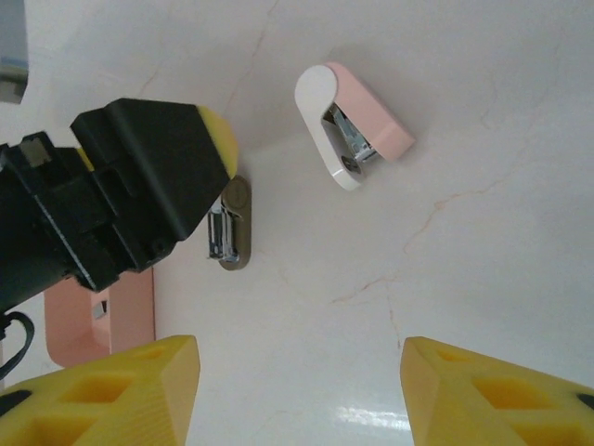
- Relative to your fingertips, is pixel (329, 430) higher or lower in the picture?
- lower
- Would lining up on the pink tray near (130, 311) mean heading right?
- no
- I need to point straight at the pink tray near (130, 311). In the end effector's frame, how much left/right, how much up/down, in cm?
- 14.1 cm left / 13.0 cm down
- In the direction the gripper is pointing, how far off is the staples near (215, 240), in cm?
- 14.8 cm
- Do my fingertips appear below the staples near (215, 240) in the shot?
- yes
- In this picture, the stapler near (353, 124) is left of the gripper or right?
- right
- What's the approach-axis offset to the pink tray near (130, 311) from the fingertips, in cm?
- 16.8 cm
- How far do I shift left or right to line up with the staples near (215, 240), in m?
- 0.057 m left
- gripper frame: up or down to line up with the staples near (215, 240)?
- down
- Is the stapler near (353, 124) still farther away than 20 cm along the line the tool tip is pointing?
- no
